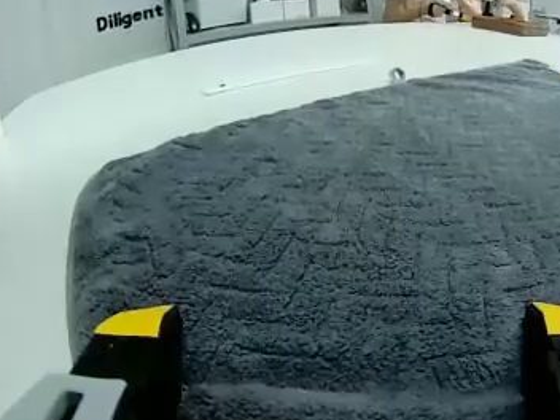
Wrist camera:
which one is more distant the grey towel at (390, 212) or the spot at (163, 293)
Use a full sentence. Seen from the camera, of the grey towel at (390, 212) and the spot at (163, 293) the further one is the grey towel at (390, 212).
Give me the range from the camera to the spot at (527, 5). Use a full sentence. Along the camera's viewing axis, the spot at (527, 5) is 311.6 centimeters out.
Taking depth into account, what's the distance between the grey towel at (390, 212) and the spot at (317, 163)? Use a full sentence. Between the grey towel at (390, 212) and the spot at (317, 163), the distance is 6.9 centimeters.
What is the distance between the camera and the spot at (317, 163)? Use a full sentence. The spot at (317, 163) lies at roughly 21.8 centimeters from the camera.
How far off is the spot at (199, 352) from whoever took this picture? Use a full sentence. Relative to the camera, the spot at (199, 352) sits at a depth of 11.3 centimeters.
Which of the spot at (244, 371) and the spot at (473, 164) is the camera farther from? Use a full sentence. In this photo, of the spot at (244, 371) and the spot at (473, 164), the more distant one is the spot at (473, 164).
